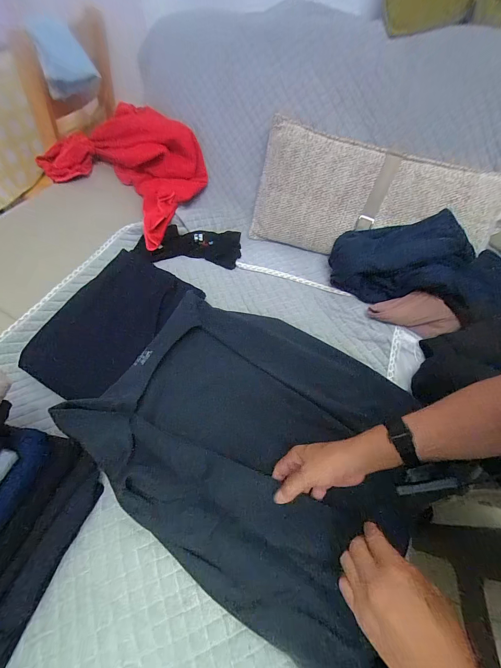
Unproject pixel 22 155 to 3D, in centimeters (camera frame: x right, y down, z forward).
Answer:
(-82.2, -64.3, 105.3)

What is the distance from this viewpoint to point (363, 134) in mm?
796

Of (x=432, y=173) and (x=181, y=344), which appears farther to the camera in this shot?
(x=432, y=173)

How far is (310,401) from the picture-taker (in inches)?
22.25

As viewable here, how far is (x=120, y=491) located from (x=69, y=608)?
15.1cm

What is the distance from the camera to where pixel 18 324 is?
2.114 ft

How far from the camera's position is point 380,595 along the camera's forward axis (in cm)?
28.8

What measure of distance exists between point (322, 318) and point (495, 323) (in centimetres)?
37.2

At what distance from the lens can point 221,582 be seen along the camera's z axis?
40.7cm

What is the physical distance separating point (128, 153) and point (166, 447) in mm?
889

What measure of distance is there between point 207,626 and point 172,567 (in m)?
0.083

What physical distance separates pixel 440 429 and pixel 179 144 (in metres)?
0.980

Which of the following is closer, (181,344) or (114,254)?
(181,344)

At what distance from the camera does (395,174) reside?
2.435 ft

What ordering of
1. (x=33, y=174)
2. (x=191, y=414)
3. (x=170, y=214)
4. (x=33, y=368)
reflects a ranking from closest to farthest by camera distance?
(x=191, y=414), (x=33, y=368), (x=170, y=214), (x=33, y=174)

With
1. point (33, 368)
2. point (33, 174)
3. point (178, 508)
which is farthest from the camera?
point (33, 174)

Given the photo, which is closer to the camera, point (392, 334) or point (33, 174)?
point (392, 334)

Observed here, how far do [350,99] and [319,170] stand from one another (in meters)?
0.212

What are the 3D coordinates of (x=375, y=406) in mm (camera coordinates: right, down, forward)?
(231, 134, 540)

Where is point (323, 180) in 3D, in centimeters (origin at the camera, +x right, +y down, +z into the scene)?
(19.6, -40.9, 77.9)

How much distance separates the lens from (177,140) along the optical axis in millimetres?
878

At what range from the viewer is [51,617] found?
39.6cm

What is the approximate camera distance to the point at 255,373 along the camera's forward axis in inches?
24.04
